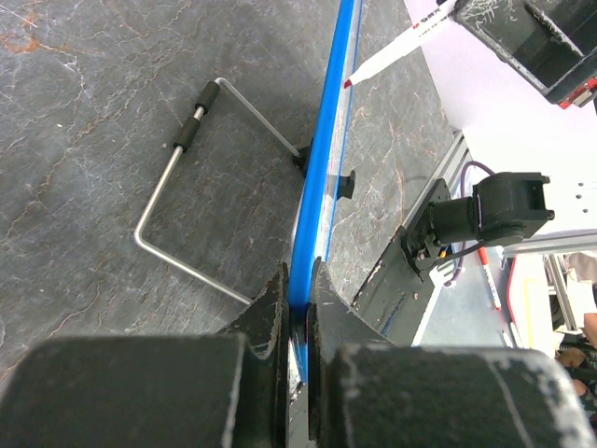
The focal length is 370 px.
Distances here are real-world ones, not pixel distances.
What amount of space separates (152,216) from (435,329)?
1.381 feet

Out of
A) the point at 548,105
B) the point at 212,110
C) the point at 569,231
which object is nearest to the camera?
the point at 212,110

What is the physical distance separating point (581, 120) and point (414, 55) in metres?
0.322

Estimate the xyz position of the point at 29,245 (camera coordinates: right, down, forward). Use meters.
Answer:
(-0.142, 0.010, 0.186)

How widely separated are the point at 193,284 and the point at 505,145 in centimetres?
72.3

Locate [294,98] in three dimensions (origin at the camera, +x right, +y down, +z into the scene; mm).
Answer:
(-10, -127, 366)

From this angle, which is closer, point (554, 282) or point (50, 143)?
point (50, 143)

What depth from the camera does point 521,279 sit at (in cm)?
83.9

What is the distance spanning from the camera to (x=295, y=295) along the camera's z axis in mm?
102

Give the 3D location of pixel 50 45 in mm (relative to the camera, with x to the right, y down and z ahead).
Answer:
(-146, -104, 209)

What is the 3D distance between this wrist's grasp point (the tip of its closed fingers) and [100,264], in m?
0.130

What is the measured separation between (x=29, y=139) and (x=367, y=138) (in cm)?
35.7

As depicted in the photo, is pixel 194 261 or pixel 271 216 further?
pixel 271 216

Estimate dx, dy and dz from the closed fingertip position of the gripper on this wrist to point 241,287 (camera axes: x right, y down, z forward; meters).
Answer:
(-0.046, 0.029, 0.131)

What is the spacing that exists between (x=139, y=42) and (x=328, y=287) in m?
0.232

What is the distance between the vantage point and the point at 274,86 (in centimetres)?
34.7

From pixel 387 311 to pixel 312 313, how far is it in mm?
343

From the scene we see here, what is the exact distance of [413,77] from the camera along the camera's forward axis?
2.021 ft

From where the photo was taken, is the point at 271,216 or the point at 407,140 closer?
the point at 271,216

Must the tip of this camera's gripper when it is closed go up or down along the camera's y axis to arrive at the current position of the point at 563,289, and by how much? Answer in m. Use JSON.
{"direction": "down", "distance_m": 0.203}

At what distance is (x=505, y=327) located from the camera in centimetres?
74.9

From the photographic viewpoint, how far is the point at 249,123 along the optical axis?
31.5 cm

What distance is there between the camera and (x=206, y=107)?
0.279 metres

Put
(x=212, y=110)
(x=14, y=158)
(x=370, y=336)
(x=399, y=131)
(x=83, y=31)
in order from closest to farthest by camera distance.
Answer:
(x=370, y=336) → (x=14, y=158) → (x=83, y=31) → (x=212, y=110) → (x=399, y=131)

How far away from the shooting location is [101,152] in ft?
0.722

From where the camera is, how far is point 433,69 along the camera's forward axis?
0.693 metres

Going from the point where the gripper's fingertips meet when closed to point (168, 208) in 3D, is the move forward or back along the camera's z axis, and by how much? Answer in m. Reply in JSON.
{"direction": "forward", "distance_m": 0.097}
